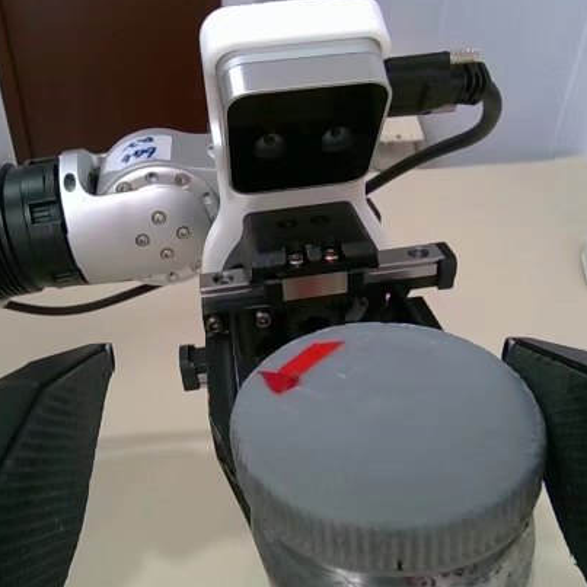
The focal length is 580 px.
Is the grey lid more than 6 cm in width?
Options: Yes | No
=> No
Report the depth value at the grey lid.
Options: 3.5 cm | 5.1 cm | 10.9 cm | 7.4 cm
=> 7.4 cm
